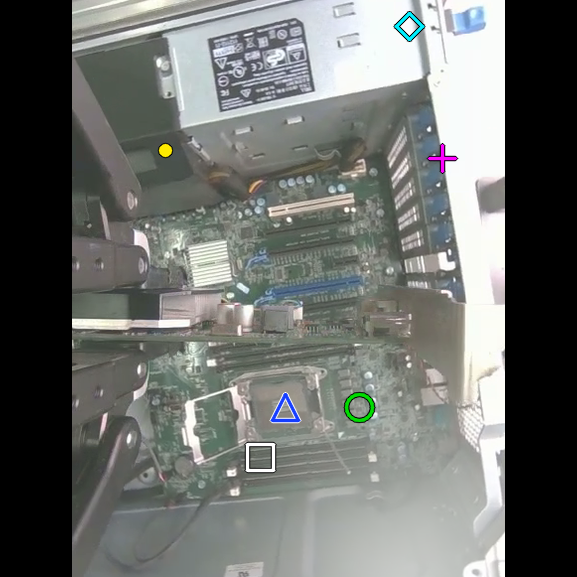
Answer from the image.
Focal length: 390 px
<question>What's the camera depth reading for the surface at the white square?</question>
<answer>40.7 cm.</answer>
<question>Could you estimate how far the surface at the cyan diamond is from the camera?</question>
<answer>24.7 cm.</answer>
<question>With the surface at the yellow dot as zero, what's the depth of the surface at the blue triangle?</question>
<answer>13.0 cm.</answer>
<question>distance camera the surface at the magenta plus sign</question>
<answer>24.2 cm.</answer>
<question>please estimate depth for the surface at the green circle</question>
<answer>39.9 cm.</answer>
